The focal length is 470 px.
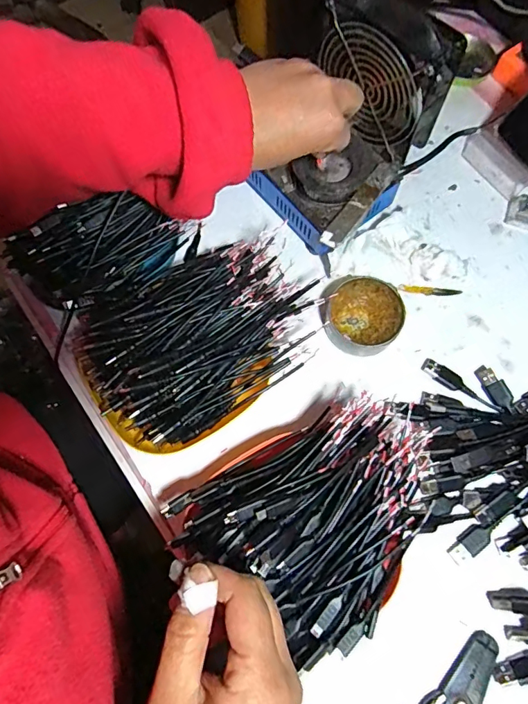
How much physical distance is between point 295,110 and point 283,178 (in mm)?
106

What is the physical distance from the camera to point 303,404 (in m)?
0.390

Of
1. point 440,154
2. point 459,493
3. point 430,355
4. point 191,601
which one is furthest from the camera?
point 440,154

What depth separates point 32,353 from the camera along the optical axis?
28.75 inches

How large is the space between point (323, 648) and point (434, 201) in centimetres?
39.4

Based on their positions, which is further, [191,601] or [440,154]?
[440,154]

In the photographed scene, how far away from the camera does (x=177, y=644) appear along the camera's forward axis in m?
0.218

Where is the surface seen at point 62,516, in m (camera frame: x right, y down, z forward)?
(-0.152, 0.124, 0.351)

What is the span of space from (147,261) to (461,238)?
0.293m

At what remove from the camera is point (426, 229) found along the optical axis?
447 millimetres

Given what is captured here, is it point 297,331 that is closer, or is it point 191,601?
point 191,601

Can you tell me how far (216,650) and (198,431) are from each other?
0.529ft

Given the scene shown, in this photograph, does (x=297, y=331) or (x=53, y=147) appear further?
(x=297, y=331)

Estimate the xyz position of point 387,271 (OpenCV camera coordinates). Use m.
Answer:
(0.111, -0.072, 0.418)

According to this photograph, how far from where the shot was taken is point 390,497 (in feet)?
1.034

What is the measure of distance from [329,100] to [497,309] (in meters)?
0.237

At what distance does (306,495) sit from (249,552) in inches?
2.02

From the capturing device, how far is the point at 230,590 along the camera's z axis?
23.6 centimetres

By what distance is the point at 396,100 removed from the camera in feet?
1.342

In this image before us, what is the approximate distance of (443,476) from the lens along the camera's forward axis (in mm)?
360

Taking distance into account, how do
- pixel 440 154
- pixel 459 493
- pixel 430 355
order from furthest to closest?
1. pixel 440 154
2. pixel 430 355
3. pixel 459 493

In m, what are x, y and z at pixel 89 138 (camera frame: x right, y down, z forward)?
(-0.103, -0.125, 0.274)

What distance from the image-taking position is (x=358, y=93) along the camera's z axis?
13.52 inches
